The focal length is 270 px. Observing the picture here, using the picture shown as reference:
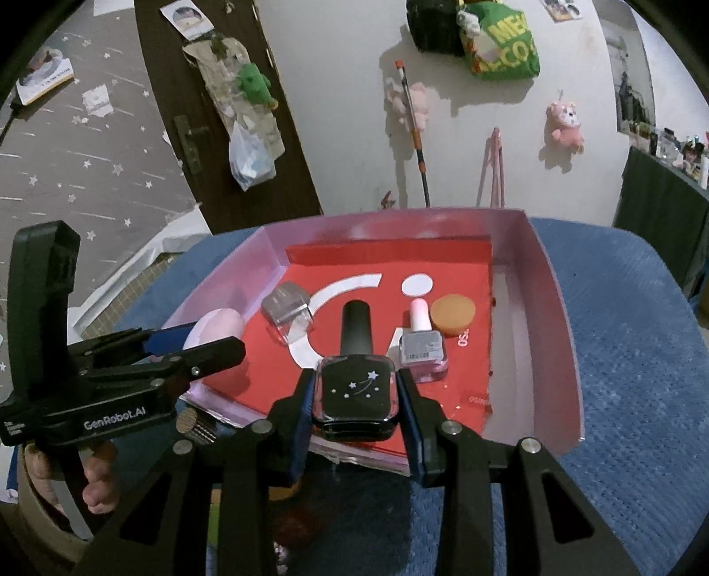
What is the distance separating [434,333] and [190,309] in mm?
235

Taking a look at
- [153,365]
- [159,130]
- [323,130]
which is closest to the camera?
[153,365]

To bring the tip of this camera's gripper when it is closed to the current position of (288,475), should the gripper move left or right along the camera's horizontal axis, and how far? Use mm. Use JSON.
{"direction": "left", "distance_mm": 19}

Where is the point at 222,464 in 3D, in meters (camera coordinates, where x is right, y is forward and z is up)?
(-0.039, 0.063, -0.046)

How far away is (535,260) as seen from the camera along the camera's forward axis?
181 mm

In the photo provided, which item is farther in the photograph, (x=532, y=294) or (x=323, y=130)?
(x=323, y=130)

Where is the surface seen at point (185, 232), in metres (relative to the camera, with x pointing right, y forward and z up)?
(-0.572, 0.759, 0.252)

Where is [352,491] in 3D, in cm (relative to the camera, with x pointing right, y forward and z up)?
(-0.2, 14.4, -11.7)

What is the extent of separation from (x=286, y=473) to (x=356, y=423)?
3.6cm

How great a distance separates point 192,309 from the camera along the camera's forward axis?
247 mm

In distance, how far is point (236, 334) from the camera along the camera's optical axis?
0.556 ft

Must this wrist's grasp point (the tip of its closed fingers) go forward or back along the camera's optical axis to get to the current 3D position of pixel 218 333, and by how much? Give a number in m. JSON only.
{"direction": "forward", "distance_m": 0.031}

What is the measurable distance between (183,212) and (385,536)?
3.249 feet

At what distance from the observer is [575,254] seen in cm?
24.7

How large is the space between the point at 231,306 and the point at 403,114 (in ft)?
3.885

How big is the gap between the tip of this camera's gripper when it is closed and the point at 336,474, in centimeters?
7.9

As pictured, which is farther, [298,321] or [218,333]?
[298,321]

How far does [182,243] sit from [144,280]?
183 millimetres

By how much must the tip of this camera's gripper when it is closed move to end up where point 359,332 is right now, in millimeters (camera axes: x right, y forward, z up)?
(1, 5, 24)

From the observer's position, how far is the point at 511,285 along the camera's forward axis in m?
0.238

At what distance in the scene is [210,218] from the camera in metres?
0.898

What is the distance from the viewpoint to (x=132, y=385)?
0.289 ft

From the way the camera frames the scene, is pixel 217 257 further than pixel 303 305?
Yes

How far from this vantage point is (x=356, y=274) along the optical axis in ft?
1.019

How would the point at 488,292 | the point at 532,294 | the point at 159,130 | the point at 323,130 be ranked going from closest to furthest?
the point at 532,294, the point at 488,292, the point at 159,130, the point at 323,130

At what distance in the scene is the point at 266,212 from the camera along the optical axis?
119.5 cm

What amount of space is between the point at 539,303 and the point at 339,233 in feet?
0.740
